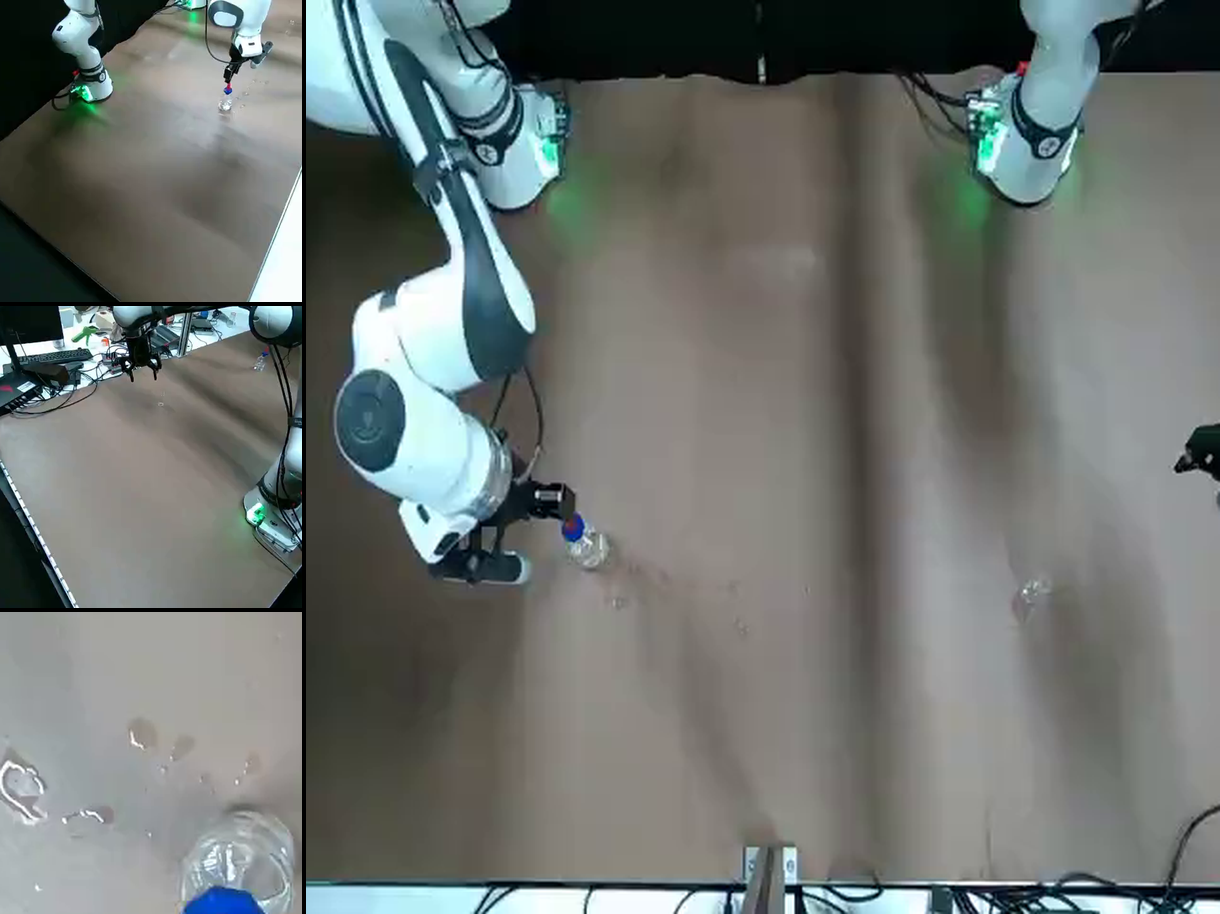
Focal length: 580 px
Let me know the depth of the dropper bottle @ (238,865). (in centimetres)
Answer:
25.1 cm
Find the depth of pixel (274,834). (in centimetres)
Answer:
29.0 cm
At what distance from the camera does pixel (264,782) appear? (in centimetres)
Answer:
31.2 cm
What depth does the camera see pixel (200,676) at? (in centimetres)
Answer:
31.3 cm
Could you check if pixel (295,651) is closer to the camera than 20 cm? Reply YES or NO.
Answer:
NO
